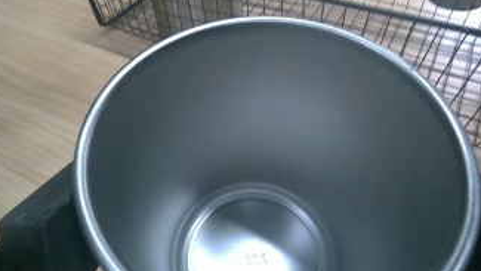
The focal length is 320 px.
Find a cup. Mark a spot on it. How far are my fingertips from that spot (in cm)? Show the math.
Where the fingertips would meet: at (258, 165), depth ≈ 11.2 cm
Cup: at (268, 175), depth ≈ 11.6 cm
Ahead = object depth − fingertip depth = 11.6 − 11.2 = 0.4 cm
Right of the fingertips ≈ 0.4 cm
Down from the fingertips ≈ 0.4 cm
Total distance = √(ahead² + right² + down²) = √(0.4² + 0.4² + 0.4²) = 0.7 cm
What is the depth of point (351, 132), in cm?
9.3
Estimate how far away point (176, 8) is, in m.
0.283
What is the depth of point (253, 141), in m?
0.108
